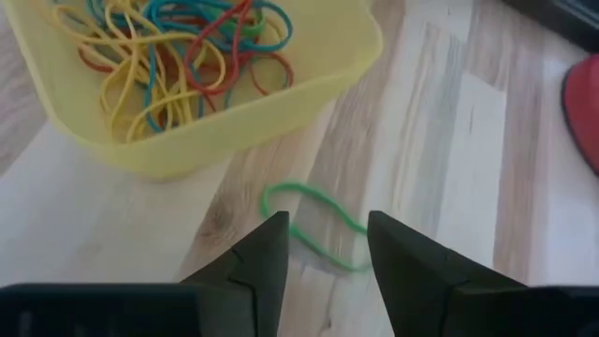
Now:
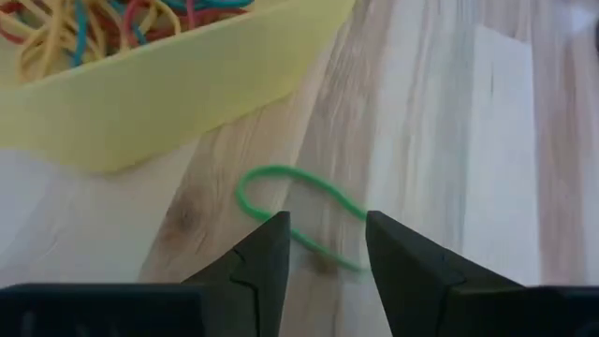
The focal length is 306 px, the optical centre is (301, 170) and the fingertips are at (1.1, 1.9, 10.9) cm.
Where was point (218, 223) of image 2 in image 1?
[245, 224]
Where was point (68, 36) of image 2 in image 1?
[141, 72]
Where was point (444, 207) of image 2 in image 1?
[421, 222]
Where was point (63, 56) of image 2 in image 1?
[136, 87]
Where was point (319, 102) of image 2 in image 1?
[329, 132]
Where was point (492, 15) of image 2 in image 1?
[478, 64]
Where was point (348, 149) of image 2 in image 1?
[349, 171]
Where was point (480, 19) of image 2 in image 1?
[467, 67]
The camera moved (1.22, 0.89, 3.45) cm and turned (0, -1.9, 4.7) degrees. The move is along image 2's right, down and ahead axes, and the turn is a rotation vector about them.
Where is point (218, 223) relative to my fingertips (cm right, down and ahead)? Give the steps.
Same point in image 1: (245, 224)
Lens distortion: small
With the camera's turn undone = (245, 224) rotated by (0, 1.9, -4.7) degrees = (260, 228)
Parallax in x = 260 - 218 = 42 px
Pixels from centre = 260 - 301 = -41 px
Depth = (focal length * move right - pixels from centre * move ahead) / parallax = (306 * 1.22 - (-41) * 3.45) / 42 = (373.32 - (-141.45)) / 42 = 514.77 / 42 = 12.3 cm
Right of the camera = (x - centre x) * depth / focal length = (218 - 301) * 12.3 / 306 = -3.3 cm
Down from the camera = (y - centre y) * depth / focal length = (223 - 170) * 12.3 / 306 = 2.1 cm
From the fingertips = (right, down, depth) - fingertips = (-3.3, 2.1, 12.3) - (1.1, 1.9, 10.9) = (-4.4, 0.2, 1.4) cm
Between the fingers? maybe
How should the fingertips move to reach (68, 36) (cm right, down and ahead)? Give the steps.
Same point in image 1: (141, 72)
Lens distortion: small
With the camera's turn undone = (141, 72) rotated by (0, 1.9, -4.7) degrees = (146, 86)
Parallax in x = 146 - 68 = 78 px
Pixels from centre = 146 - 301 = -155 px
Depth = (focal length * move right - pixels from centre * move ahead) / parallax = (306 * 1.22 - (-155) * 3.45) / 78 = (373.32 - (-534.75)) / 78 = 908.07 / 78 = 11.6 cm
Right of the camera = (x - centre x) * depth / focal length = (68 - 301) * 11.6 / 306 = -8.8 cm
Down from the camera = (y - centre y) * depth / focal length = (36 - 170) * 11.6 / 306 = -5.1 cm
From the fingertips = (right, down, depth) - fingertips = (-8.8, -5.1, 11.6) - (1.1, 1.9, 10.9) = (-9.9, -7.0, 0.7) cm
Between the fingers? no
